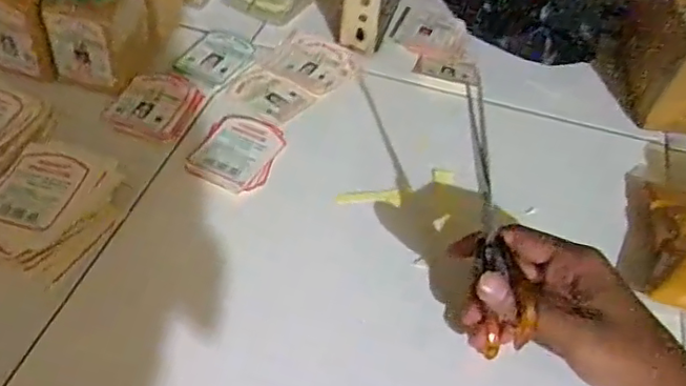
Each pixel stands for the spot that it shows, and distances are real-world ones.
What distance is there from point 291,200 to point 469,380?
18.8 centimetres

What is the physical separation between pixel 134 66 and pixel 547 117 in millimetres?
381

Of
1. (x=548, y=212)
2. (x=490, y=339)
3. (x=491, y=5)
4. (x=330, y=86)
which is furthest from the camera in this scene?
(x=491, y=5)

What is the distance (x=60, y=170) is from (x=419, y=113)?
12.14 inches

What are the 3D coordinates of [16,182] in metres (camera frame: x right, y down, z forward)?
(-0.240, -0.008, 0.453)

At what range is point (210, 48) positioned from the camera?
0.596 meters

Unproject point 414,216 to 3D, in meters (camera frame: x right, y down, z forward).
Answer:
(0.056, 0.018, 0.494)

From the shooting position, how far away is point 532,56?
0.629m

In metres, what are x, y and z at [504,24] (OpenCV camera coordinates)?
(0.164, -0.171, 0.648)

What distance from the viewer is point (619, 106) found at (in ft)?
1.965

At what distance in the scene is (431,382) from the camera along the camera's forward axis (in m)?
0.455

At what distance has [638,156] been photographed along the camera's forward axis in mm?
558

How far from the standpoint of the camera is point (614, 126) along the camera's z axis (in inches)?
22.99

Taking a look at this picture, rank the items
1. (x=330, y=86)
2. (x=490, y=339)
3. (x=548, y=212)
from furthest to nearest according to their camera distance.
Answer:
(x=330, y=86), (x=548, y=212), (x=490, y=339)

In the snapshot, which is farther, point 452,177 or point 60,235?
point 452,177

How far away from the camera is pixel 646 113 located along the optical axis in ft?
1.889

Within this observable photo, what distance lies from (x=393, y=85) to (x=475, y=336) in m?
0.278

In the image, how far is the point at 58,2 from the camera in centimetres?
51.7

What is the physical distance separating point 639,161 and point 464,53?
19.4 centimetres

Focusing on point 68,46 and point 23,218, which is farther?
point 68,46

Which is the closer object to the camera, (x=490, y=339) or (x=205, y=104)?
(x=490, y=339)

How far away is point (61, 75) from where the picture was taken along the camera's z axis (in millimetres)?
533

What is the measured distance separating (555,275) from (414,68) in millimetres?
296
